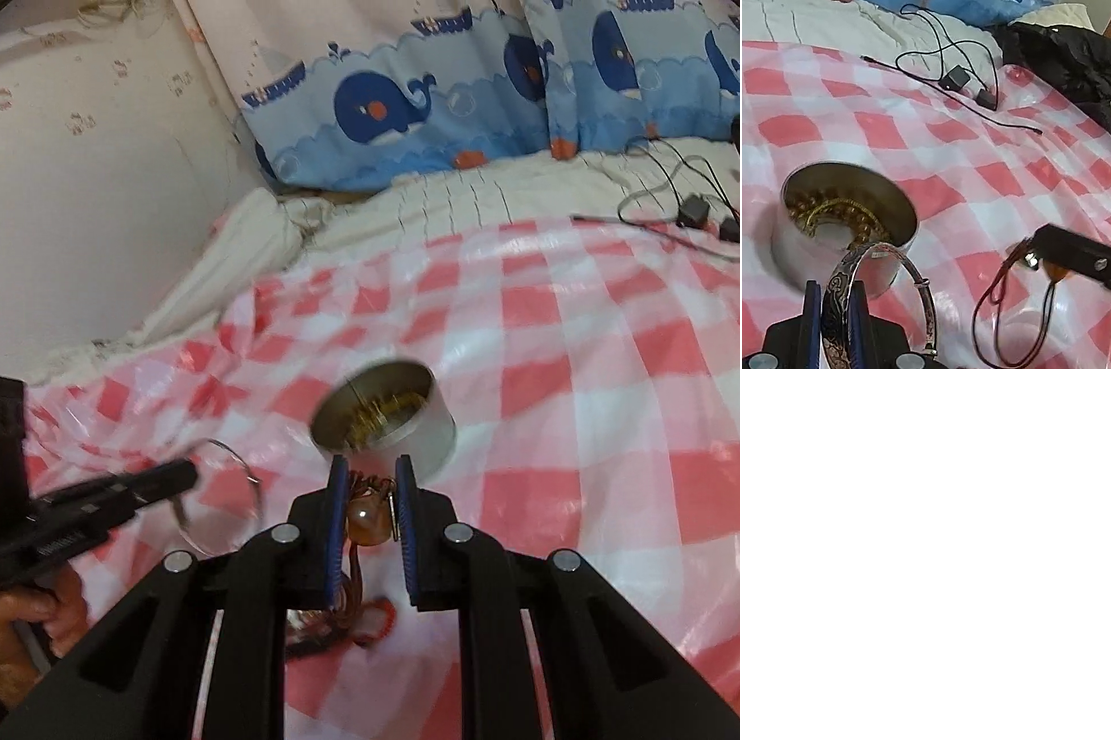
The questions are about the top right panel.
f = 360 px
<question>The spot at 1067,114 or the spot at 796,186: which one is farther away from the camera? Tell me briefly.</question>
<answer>That's the spot at 1067,114.</answer>
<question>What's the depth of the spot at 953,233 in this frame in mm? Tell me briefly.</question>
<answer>Roughly 314 mm.</answer>
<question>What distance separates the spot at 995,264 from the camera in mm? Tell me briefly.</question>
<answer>Approximately 305 mm.</answer>
